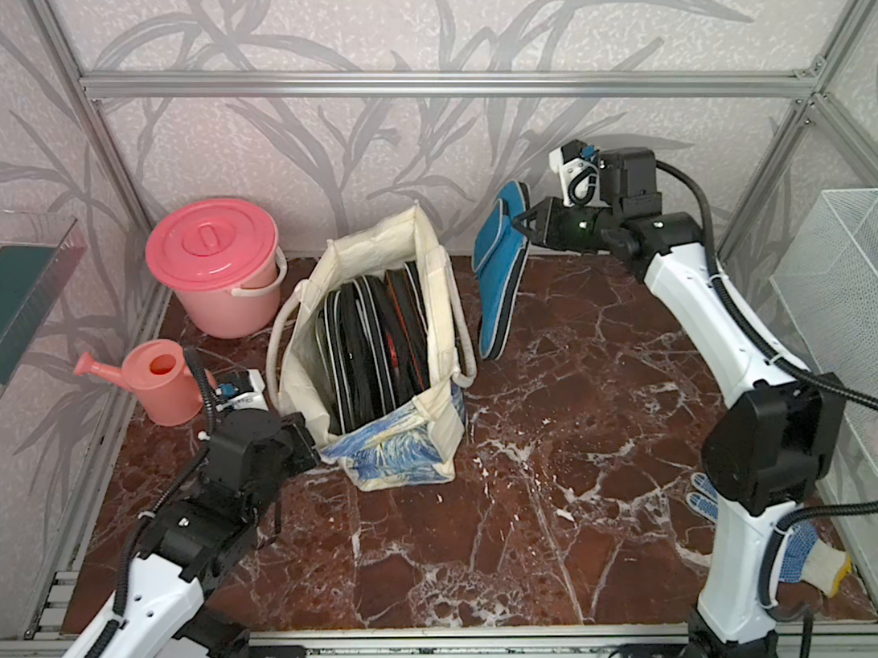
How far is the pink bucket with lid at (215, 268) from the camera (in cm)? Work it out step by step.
Opposite edges: (215, 200), (215, 337)
True size ≈ 24.6 cm
Size in the image = 337 − 200 = 137 px
Focal length ≈ 590 px
Depth = focal length × true size / size in the image = 590 × 24.6 / 137 = 105.9 cm
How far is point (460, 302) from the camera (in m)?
0.921
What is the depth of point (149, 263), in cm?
97.0
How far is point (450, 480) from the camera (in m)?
0.915
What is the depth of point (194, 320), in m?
1.078
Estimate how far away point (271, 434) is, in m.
0.594
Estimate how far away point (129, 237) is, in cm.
116.3
